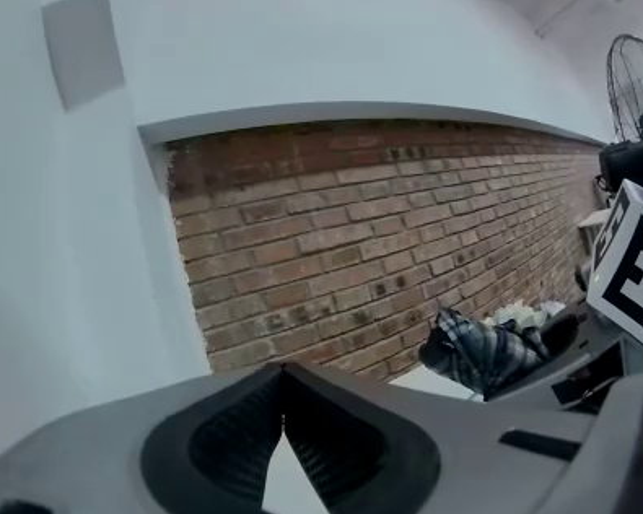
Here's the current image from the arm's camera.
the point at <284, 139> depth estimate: 0.685 m
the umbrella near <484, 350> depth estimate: 0.197 m
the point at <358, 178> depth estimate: 0.760 m
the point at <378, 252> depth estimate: 0.754 m
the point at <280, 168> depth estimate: 0.671 m
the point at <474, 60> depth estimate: 0.922 m
